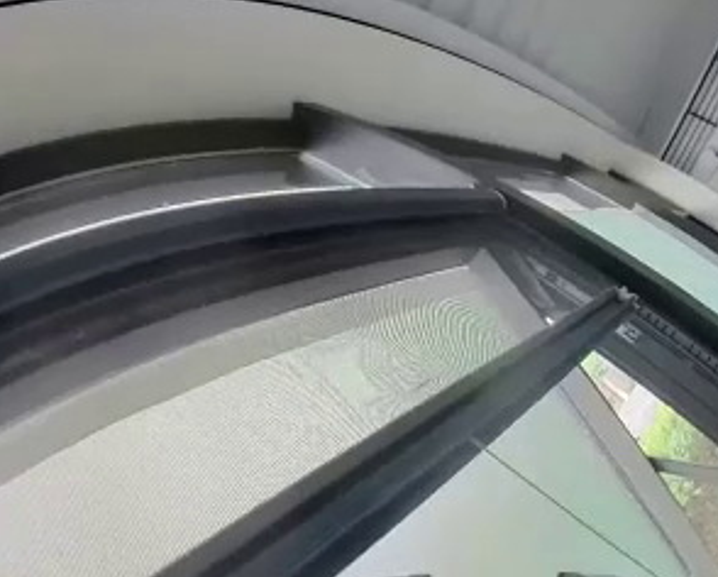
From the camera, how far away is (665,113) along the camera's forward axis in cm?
295.7

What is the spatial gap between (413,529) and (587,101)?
2.70 metres

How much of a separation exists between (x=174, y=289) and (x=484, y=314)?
0.45 metres

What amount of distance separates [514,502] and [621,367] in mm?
308

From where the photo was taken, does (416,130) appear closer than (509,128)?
Yes

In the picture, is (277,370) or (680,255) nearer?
(277,370)

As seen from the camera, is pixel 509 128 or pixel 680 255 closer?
pixel 680 255

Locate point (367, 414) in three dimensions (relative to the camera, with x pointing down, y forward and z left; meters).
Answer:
(0.138, 0.404, -0.005)

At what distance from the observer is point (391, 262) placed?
0.51 metres

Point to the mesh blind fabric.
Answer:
(157, 492)

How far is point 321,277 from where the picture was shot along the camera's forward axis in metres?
0.45

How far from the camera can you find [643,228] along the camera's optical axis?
55.72 inches

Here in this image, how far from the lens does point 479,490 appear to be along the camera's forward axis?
0.37 m

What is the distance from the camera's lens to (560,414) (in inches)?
19.46

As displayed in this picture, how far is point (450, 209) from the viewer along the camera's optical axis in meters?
0.54

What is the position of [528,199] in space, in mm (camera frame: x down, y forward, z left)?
(-168, 613, -281)

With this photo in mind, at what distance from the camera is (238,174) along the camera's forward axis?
0.99m

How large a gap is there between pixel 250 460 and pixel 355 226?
0.27 metres
